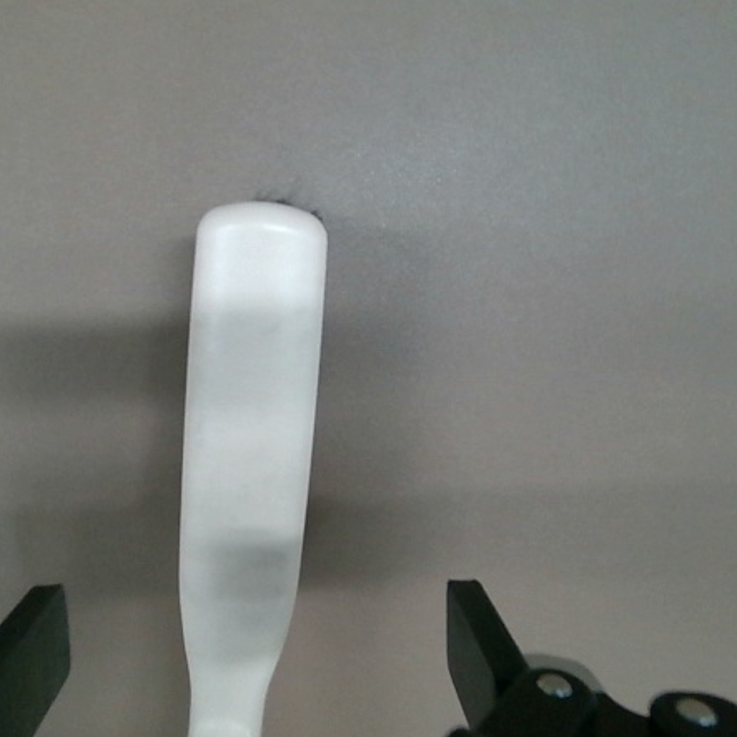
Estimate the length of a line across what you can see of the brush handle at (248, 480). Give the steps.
Actual size ≈ 3.7 cm
Endpoints: (184, 476), (306, 484)
Size in the image = √((306 - 184)² + (484 - 476)²) = 122 px
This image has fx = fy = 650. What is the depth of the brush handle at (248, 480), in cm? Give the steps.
Distance from the camera = focal length × actual size / size in the image = 650 × 3.7 / 122 = 19.7 cm
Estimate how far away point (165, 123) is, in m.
0.226
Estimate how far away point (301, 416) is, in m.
0.191
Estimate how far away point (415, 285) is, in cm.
23.3
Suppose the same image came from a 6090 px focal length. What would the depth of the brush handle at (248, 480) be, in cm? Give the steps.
Distance from the camera = focal length × actual size / size in the image = 6090 × 3.7 / 122 = 184.7 cm
